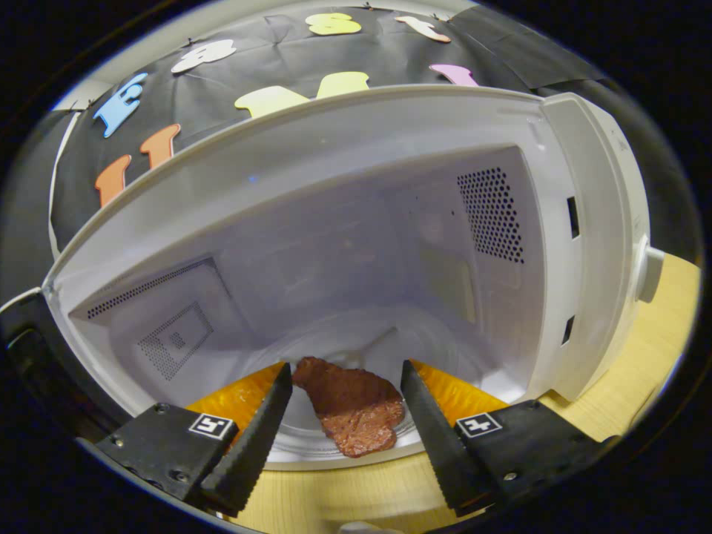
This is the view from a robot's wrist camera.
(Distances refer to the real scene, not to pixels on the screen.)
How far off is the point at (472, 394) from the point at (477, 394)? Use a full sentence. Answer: The segment joining the point at (477, 394) and the point at (472, 394) has a length of 3 mm.
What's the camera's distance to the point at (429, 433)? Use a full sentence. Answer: The point at (429, 433) appears at a camera distance of 76 mm.
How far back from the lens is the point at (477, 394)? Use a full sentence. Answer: The camera sees the point at (477, 394) at a depth of 90 mm.
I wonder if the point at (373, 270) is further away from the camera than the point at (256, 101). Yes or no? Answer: No
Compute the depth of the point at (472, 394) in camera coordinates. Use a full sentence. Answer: In this image, the depth of the point at (472, 394) is roughly 90 mm.
